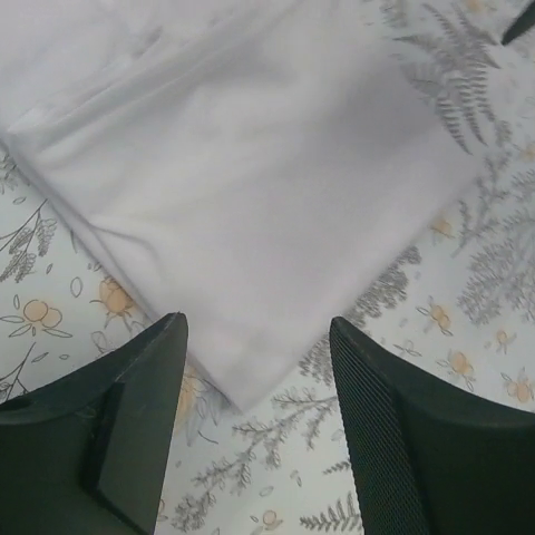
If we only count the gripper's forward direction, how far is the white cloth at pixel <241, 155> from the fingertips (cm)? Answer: 13.1 cm
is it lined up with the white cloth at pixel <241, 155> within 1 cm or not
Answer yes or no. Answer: no
